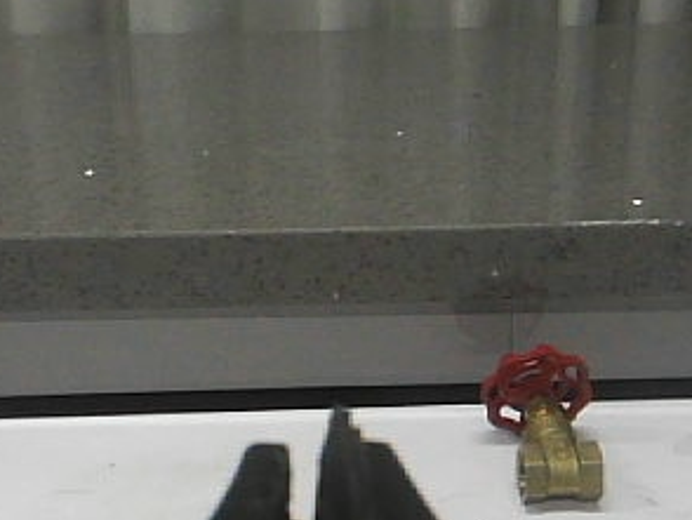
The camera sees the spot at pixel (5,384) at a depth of 22.9 inches.
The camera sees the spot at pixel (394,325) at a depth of 22.6 inches.
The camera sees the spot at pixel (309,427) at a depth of 22.1 inches.
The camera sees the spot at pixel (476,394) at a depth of 23.4 inches.
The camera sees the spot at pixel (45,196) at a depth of 24.2 inches.
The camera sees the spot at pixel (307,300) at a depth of 22.3 inches.
